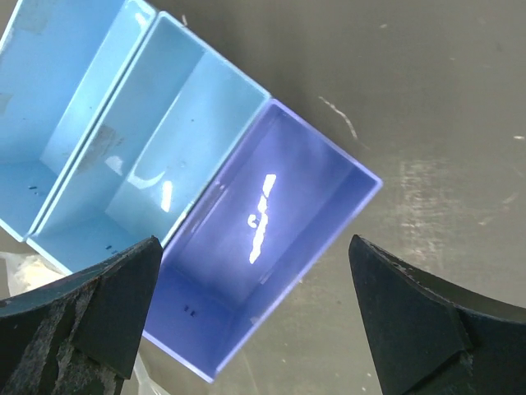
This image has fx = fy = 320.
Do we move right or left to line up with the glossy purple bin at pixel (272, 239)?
Right

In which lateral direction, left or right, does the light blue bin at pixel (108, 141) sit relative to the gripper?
Left

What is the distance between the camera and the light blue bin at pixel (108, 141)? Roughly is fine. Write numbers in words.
Twenty centimetres

